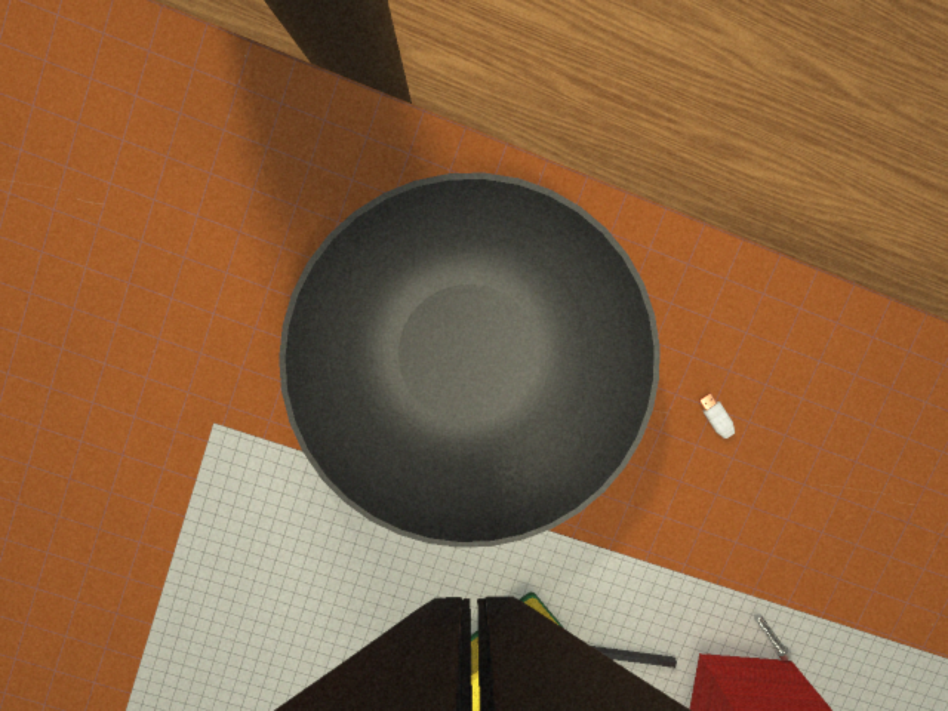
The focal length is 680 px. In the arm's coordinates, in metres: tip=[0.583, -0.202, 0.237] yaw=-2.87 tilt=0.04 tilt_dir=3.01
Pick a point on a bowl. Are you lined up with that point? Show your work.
Bowl: pixel (470, 360)
Going straight down, the gripper lands at: (453, 356)
Offset right in the picture ≈ 0.010 m
Offset up in the picture ≈ -0.003 m
Picture right, in the arm's axes = (cos(yaw), sin(yaw)) = (cos(-2.87), sin(-2.87)) = (-0.963, -0.268)
Picture up, in the arm's axes = (-sin(yaw), cos(yaw)) = (0.268, -0.963)
Move = offset right × picture right + offset up × picture up = 0.010 × (-0.963, -0.268) + (-0.003) × (0.268, -0.963) = (-0.010, 0.000) m
New position = tip + move = (0.583, -0.202) + (-0.010, 0.000) = (0.573, -0.202) m
Length of the move = √((-0.010)² + 0.000²) = 0.010 m
Lined up (within 0.02 m)? 0.010 < 0.02, so yes
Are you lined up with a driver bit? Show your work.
Driver bit: pixel (639, 656)
Going straight down, the gripper lands at: (453, 356)
Offset right in the picture ≈ 0.109 m
Offset up in the picture ≈ -0.188 m
Picture right, in the arm's axes = (cos(yaw), sin(yaw)) = (cos(-2.87), sin(-2.87)) = (-0.963, -0.268)
Picture up, in the arm's axes = (-sin(yaw), cos(yaw)) = (0.268, -0.963)
Move = offset right × picture right + offset up × picture up = 0.109 × (-0.963, -0.268) + (-0.188) × (0.268, -0.963) = (-0.155, 0.152) m
New position = tip + move = (0.583, -0.202) + (-0.155, 0.152) = (0.428, -0.050) m
Length of the move = √((-0.155)² + 0.152²) = 0.217 m
Lined up (within 0.02 m)? 0.217 ≥ 0.02, so no
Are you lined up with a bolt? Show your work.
Bolt: pixel (773, 639)
Going straight down, the gripper lands at: (453, 356)
Offset right in the picture ≈ 0.192 m
Offset up in the picture ≈ -0.180 m
Picture right, in the arm's axes = (cos(yaw), sin(yaw)) = (cos(-2.87), sin(-2.87)) = (-0.963, -0.268)
Picture up, in the arm's axes = (-sin(yaw), cos(yaw)) = (0.268, -0.963)
Move = offset right × picture right + offset up × picture up = 0.192 × (-0.963, -0.268) + (-0.180) × (0.268, -0.963) = (-0.233, 0.122) m
New position = tip + move = (0.583, -0.202) + (-0.233, 0.122) = (0.350, -0.080) m
Length of the move = √((-0.233)² + 0.122²) = 0.263 m
Lined up (within 0.02 m)? 0.263 ≥ 0.02, so no
